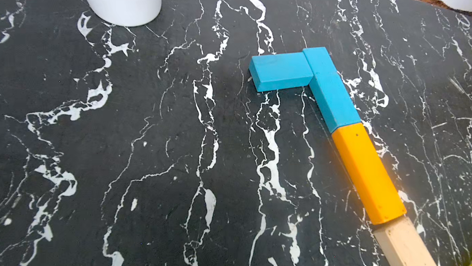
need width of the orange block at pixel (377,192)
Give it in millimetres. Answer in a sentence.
Side to side, the width of the orange block at pixel (377,192) is about 31 millimetres.

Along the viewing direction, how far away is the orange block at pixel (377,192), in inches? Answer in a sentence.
The z-distance from the camera to the orange block at pixel (377,192) is 8 inches.

